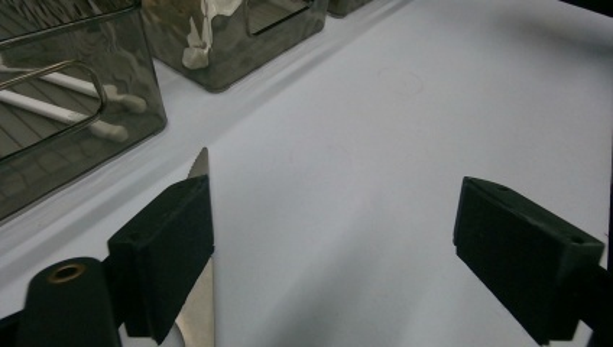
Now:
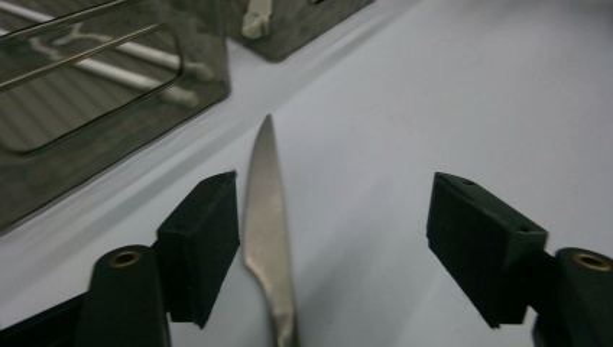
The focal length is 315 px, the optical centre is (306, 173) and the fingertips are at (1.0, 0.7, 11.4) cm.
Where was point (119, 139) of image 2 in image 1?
[35, 178]
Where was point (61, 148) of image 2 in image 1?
out of view
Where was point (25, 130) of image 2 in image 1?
out of view
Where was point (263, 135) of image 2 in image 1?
[198, 168]
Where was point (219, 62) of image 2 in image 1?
[151, 94]
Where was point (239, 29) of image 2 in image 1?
[179, 60]
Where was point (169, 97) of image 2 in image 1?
[96, 131]
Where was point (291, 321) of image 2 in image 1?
out of view
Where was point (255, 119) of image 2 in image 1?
[191, 152]
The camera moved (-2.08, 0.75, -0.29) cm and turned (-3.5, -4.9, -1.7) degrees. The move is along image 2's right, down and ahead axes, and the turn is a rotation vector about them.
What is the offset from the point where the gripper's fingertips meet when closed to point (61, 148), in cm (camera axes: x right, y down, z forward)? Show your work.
Same point in image 1: out of view, so can't triangulate
Depth: about 14.2 cm
Right of the camera: about -11.2 cm
Down from the camera: about -1.2 cm
Offset = (right, down, depth) - fingertips = (-11.2, -1.2, 14.2) - (1.0, 0.7, 11.4) = (-12.2, -1.9, 2.8) cm
If I closed now, would that point be between the fingertips? no
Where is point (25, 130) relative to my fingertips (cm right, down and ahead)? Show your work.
Same point in image 1: out of view, so can't triangulate
Depth: about 16.3 cm
Right of the camera: about -14.7 cm
Down from the camera: about -2.2 cm
Offset = (right, down, depth) - fingertips = (-14.7, -2.2, 16.3) - (1.0, 0.7, 11.4) = (-15.7, -2.9, 4.9) cm
If I closed now, would that point be between the fingertips? no
